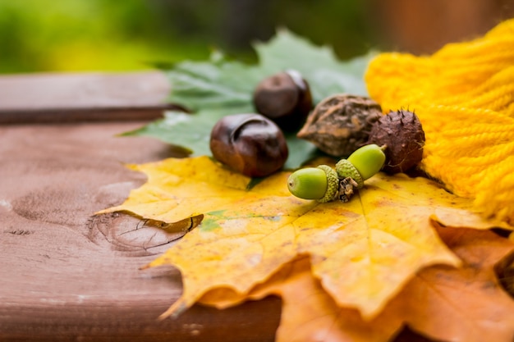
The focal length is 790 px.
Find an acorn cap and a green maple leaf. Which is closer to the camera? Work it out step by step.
Acorn cap: pixel (329, 184), depth ≈ 31.2 cm
Green maple leaf: pixel (238, 87), depth ≈ 43.4 cm
Comparison: 31.2 < 43.4
Answer: acorn cap
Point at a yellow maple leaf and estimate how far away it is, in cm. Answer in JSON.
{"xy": [295, 229], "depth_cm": 30.0}
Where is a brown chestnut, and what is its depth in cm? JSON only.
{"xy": [249, 144], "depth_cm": 34.0}
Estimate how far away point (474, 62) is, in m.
0.336
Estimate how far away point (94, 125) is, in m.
0.439
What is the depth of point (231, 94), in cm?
43.0
